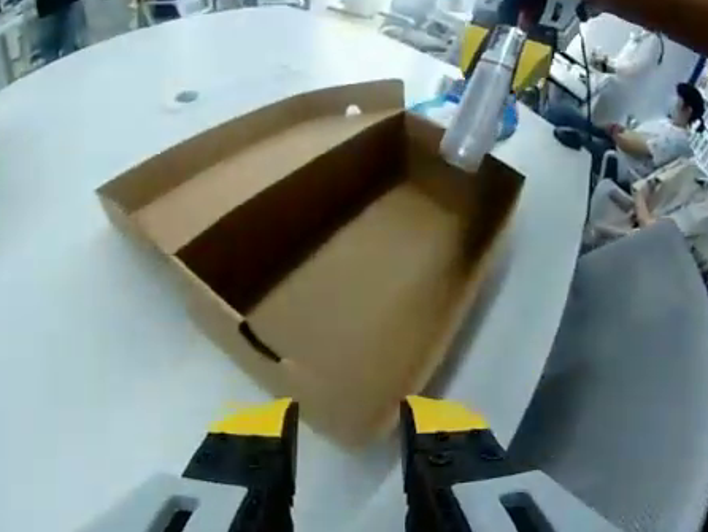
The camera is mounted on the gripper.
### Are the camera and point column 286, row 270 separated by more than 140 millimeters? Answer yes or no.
yes

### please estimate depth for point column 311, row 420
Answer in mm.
213 millimeters

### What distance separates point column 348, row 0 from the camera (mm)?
3611 millimeters

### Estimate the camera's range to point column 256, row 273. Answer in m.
0.272 meters

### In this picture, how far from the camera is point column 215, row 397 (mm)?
213 millimeters

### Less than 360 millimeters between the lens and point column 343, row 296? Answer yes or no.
yes

